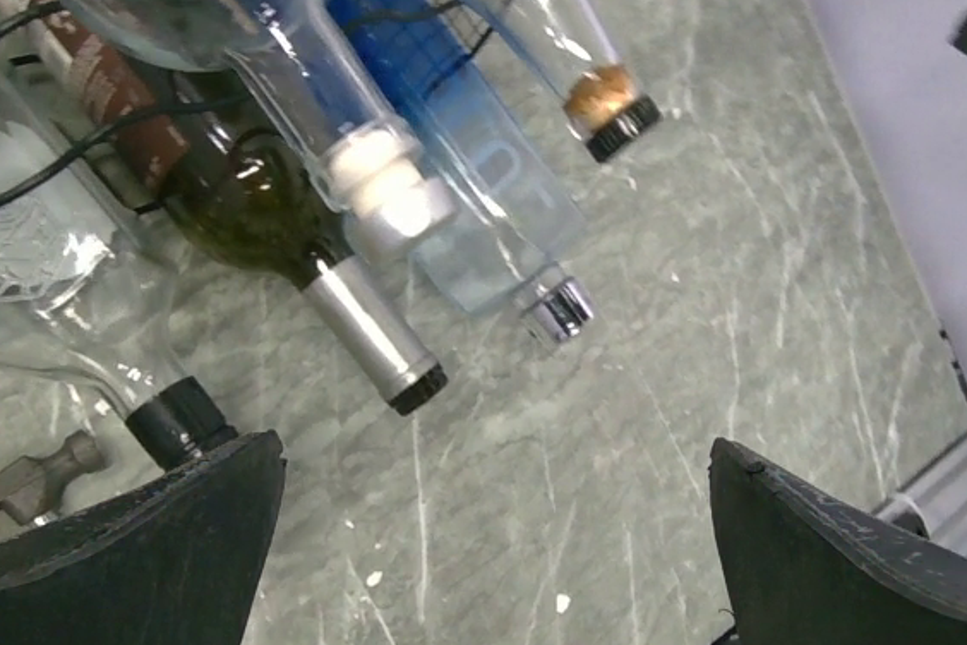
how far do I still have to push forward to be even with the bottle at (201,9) 5.0 in
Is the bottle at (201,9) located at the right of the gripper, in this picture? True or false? false
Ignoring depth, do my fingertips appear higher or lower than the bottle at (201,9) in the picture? lower
